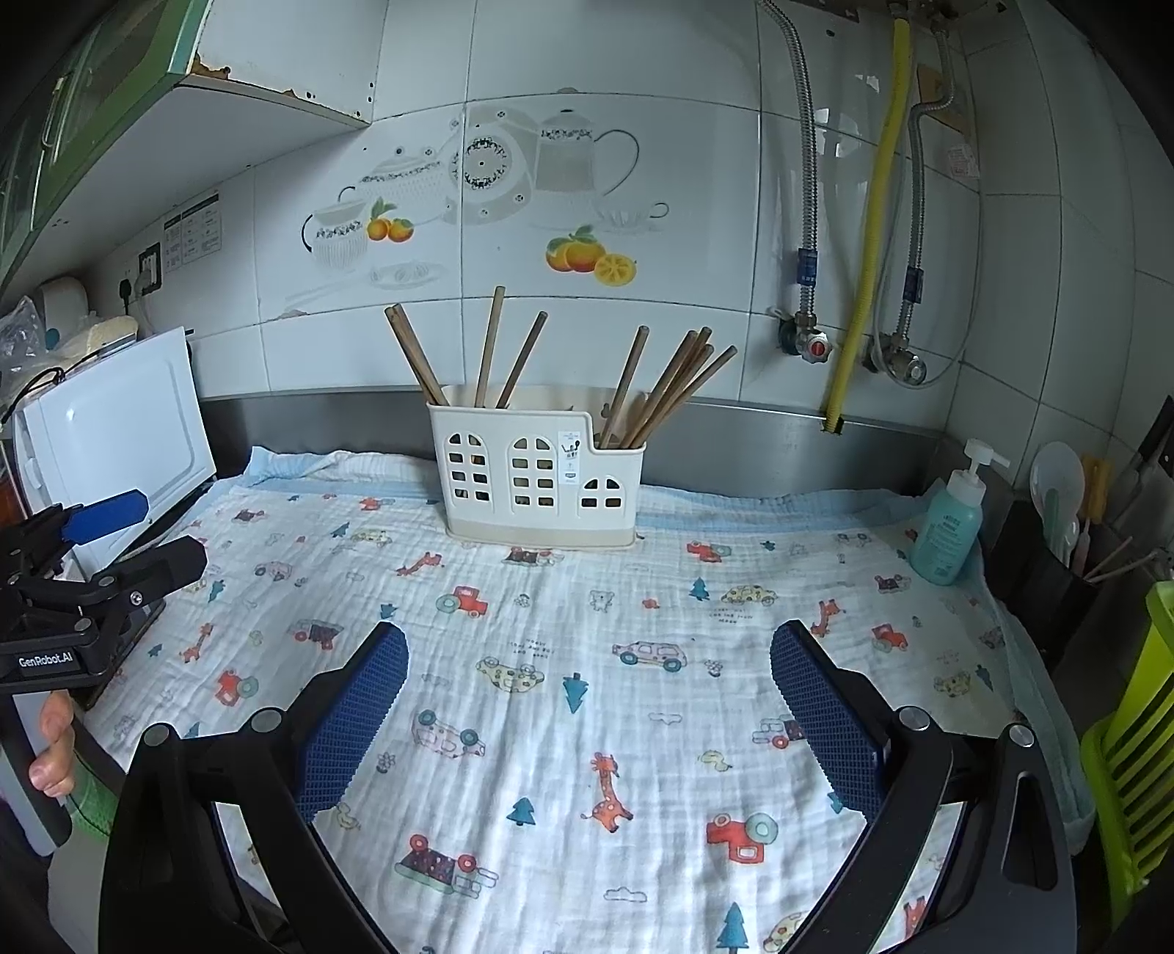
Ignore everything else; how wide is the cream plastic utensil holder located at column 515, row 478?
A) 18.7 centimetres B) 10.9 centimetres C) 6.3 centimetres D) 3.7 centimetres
A
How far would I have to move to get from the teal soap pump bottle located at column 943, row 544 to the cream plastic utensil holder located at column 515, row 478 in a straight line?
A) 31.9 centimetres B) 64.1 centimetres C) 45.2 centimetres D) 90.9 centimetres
C
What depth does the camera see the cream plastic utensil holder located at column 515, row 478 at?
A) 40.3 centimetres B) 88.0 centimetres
A
